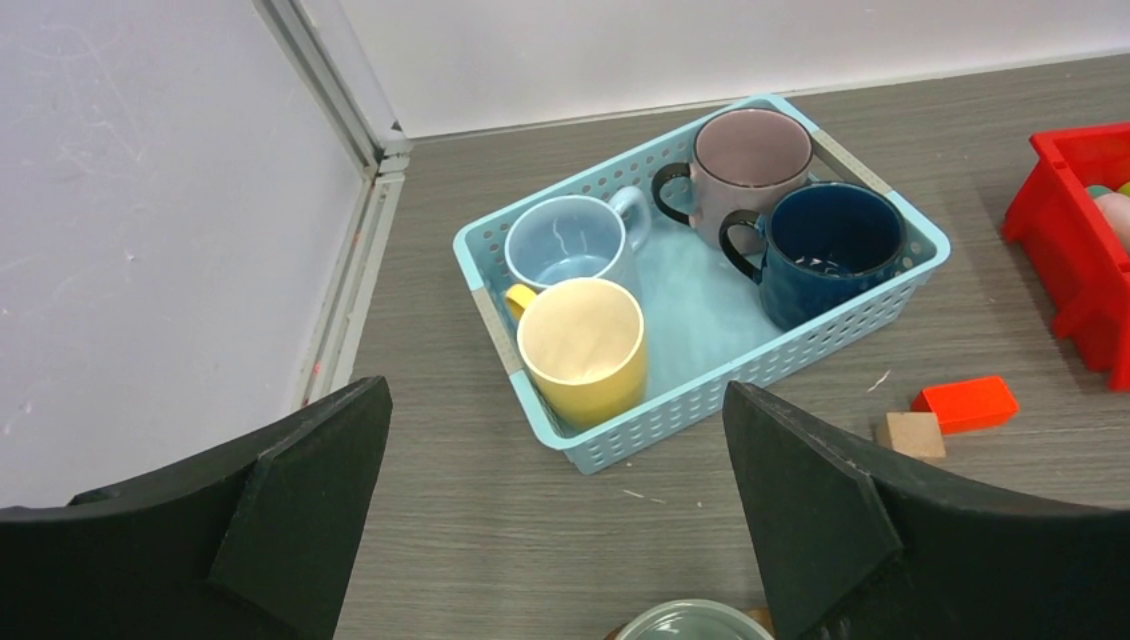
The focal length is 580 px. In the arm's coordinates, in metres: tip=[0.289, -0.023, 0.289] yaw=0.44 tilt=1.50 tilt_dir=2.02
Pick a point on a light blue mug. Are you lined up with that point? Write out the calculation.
Light blue mug: pixel (578, 234)
Spot straight below the gripper: (635, 596)
Offset right in the picture ≈ -0.020 m
Offset up in the picture ≈ 0.254 m
Picture right, in the arm's axes = (cos(yaw), sin(yaw)) = (cos(0.44), sin(0.44)) = (0.905, 0.426)
Picture up, in the arm's axes = (-sin(yaw), cos(yaw)) = (-0.426, 0.905)
Move = offset right × picture right + offset up × picture up = -0.020 × (0.905, 0.426) + 0.254 × (-0.426, 0.905) = (-0.126, 0.221) m
New position = tip + move = (0.289, -0.023) + (-0.126, 0.221) = (0.163, 0.198) m
Distance to move = √((-0.126)² + 0.221²) = 0.254 m
Lined up (within 0.02 m)? 0.254 ≥ 0.02, so no
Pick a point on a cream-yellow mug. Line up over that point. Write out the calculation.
Cream-yellow mug: pixel (582, 346)
Spot straight below the gripper: (635, 596)
Offset right in the picture ≈ -0.017 m
Offset up in the picture ≈ 0.135 m
Picture right, in the arm's axes = (cos(yaw), sin(yaw)) = (cos(0.44), sin(0.44)) = (0.905, 0.426)
Picture up, in the arm's axes = (-sin(yaw), cos(yaw)) = (-0.426, 0.905)
Move = offset right × picture right + offset up × picture up = -0.017 × (0.905, 0.426) + 0.135 × (-0.426, 0.905) = (-0.073, 0.115) m
New position = tip + move = (0.289, -0.023) + (-0.073, 0.115) = (0.216, 0.092) m
Distance to move = √((-0.073)² + 0.115²) = 0.136 m
Lined up already (within 0.02 m)? 0.136 ≥ 0.02, so no
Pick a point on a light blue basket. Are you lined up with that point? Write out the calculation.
Light blue basket: pixel (716, 343)
Spot straight below the gripper: (635, 596)
Offset right in the picture ≈ 0.077 m
Offset up in the picture ≈ 0.178 m
Picture right, in the arm's axes = (cos(yaw), sin(yaw)) = (cos(0.44), sin(0.44)) = (0.905, 0.426)
Picture up, in the arm's axes = (-sin(yaw), cos(yaw)) = (-0.426, 0.905)
Move = offset right × picture right + offset up × picture up = 0.077 × (0.905, 0.426) + 0.178 × (-0.426, 0.905) = (-0.006, 0.194) m
New position = tip + move = (0.289, -0.023) + (-0.006, 0.194) = (0.283, 0.171) m
Distance to move = √((-0.006)² + 0.194²) = 0.194 m
Lined up (within 0.02 m)? 0.194 ≥ 0.02, so no
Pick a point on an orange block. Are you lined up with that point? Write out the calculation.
Orange block: pixel (970, 406)
Spot straight below the gripper: (635, 596)
Offset right in the picture ≈ 0.227 m
Offset up in the picture ≈ 0.099 m
Picture right, in the arm's axes = (cos(yaw), sin(yaw)) = (cos(0.44), sin(0.44)) = (0.905, 0.426)
Picture up, in the arm's axes = (-sin(yaw), cos(yaw)) = (-0.426, 0.905)
Move = offset right × picture right + offset up × picture up = 0.227 × (0.905, 0.426) + 0.099 × (-0.426, 0.905) = (0.163, 0.186) m
New position = tip + move = (0.289, -0.023) + (0.163, 0.186) = (0.452, 0.163) m
Distance to move = √(0.163² + 0.186²) = 0.247 m
Lined up (within 0.02 m)? 0.247 ≥ 0.02, so no
